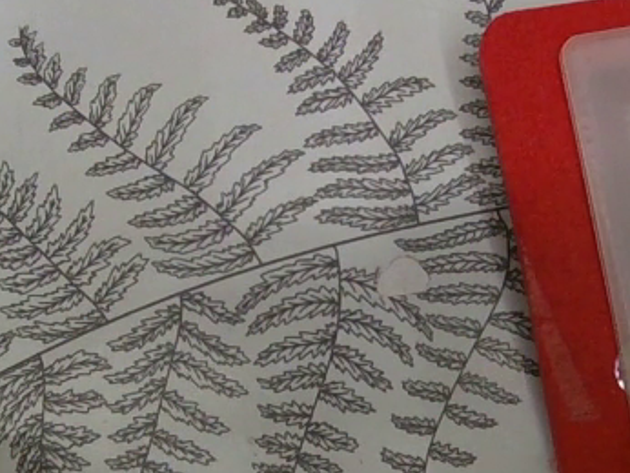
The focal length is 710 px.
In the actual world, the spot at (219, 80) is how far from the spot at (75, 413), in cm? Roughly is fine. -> Estimated: 6cm.
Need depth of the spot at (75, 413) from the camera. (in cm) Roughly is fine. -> Somewhere near 10cm.
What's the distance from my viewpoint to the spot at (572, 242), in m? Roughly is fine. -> Its depth is about 0.10m.
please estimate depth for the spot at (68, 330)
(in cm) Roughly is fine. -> Roughly 11cm.
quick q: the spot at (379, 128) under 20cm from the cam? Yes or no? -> Yes.
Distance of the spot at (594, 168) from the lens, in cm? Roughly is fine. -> Its depth is about 10cm.
